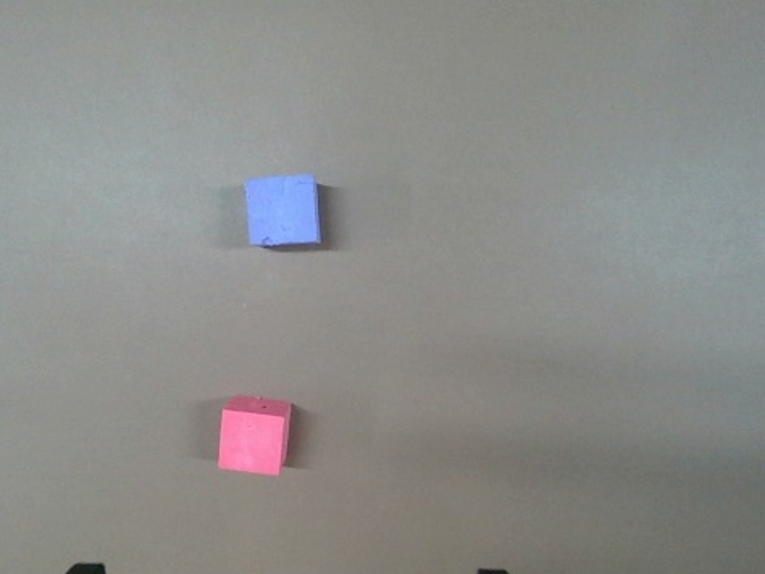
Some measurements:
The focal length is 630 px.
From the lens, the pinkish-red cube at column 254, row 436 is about 23 in away.
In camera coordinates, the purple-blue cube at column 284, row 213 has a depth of 22 in.
